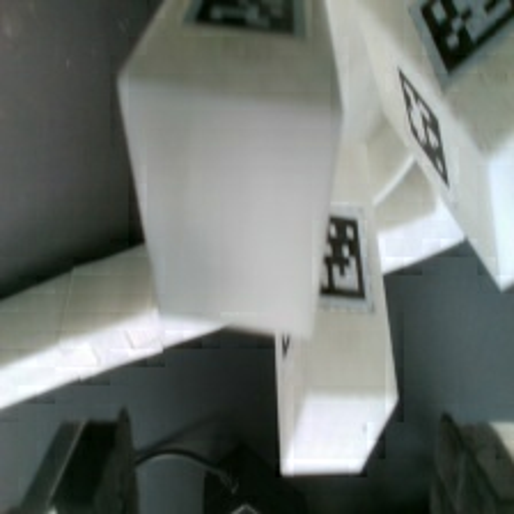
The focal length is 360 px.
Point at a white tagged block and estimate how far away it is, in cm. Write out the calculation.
Position in the image: (232, 115)
Opposite edges: (134, 167), (333, 167)
Apparent size = 333 - 134 = 199 px
True size ≈ 3.3 cm
Depth = focal length × true size / apparent size = 360 × 3.3 / 199 = 6.0 cm
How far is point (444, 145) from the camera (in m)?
0.105
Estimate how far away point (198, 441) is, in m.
0.319
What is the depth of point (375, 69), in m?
0.145
